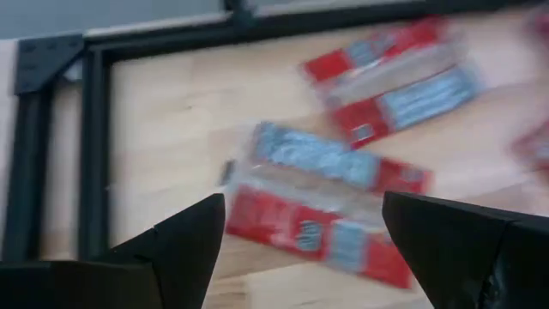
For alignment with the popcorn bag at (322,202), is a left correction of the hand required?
Nope
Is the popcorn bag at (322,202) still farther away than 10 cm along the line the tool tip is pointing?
Yep
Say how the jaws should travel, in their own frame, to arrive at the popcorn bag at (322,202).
Right 3.2 cm, down 7.4 cm, forward 13.7 cm
